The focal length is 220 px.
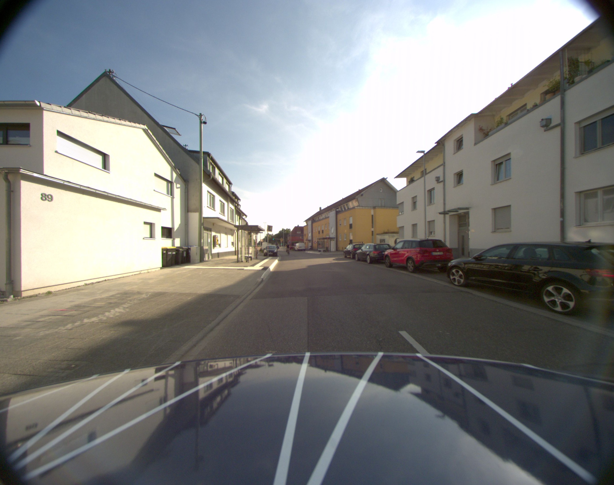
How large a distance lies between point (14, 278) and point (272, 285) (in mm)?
6758

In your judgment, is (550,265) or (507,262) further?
(507,262)

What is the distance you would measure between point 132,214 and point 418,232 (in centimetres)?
2148

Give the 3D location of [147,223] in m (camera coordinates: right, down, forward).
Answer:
(-7.43, -1.01, 9.98)

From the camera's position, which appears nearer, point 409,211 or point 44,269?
point 44,269

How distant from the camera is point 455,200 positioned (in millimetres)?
15448

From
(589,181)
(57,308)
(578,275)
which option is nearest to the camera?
(578,275)

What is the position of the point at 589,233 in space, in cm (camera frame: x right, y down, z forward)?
(1050, -43, 804)

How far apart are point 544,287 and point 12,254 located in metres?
12.2

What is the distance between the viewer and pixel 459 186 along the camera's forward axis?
15.0 meters

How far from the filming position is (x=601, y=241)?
772 centimetres

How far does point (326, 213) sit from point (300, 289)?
4639 cm

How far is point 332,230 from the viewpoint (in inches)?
1858

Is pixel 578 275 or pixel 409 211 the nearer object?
pixel 578 275

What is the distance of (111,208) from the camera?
26.2 ft

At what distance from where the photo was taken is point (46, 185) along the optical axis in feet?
18.8

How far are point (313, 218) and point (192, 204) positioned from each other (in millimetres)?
52091

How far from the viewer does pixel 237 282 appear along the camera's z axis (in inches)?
342

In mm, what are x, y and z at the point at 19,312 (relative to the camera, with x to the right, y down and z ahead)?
(-6416, 1514, 4798)

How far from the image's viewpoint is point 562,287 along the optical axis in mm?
4279

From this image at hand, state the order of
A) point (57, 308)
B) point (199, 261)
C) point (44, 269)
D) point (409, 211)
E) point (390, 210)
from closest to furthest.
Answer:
1. point (57, 308)
2. point (44, 269)
3. point (199, 261)
4. point (409, 211)
5. point (390, 210)

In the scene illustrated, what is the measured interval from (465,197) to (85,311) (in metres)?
19.0

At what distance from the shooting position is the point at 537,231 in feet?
32.4
